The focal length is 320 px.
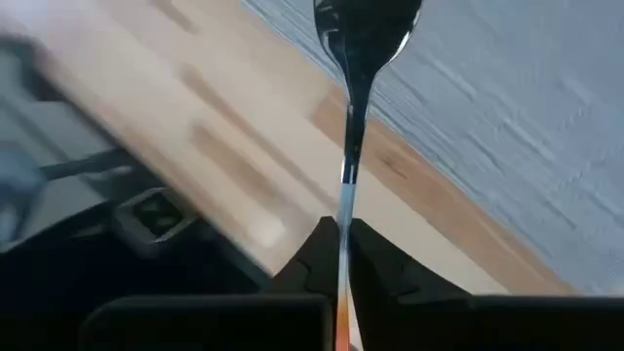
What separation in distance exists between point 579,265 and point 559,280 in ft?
0.055

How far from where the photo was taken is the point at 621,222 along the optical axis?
0.599 feet

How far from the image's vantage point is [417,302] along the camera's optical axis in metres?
0.053

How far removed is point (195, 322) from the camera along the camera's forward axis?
0.114 ft

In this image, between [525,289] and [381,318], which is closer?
[381,318]

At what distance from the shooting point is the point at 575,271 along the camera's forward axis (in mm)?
203

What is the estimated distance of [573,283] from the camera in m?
0.206

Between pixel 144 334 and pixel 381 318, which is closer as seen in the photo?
pixel 144 334

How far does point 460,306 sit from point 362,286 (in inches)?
1.76

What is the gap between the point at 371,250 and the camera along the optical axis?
7.9cm

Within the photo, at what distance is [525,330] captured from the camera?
3.5 centimetres

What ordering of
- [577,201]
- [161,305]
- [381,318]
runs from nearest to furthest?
[161,305] → [381,318] → [577,201]

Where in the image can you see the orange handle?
(340,337)

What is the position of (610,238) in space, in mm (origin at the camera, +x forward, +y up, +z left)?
(187, -38, -179)

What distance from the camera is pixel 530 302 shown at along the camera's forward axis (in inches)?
1.36

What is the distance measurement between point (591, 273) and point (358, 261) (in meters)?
0.206

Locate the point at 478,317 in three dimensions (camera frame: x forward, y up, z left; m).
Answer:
(0.035, -0.016, -0.018)

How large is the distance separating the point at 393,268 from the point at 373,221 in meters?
0.197
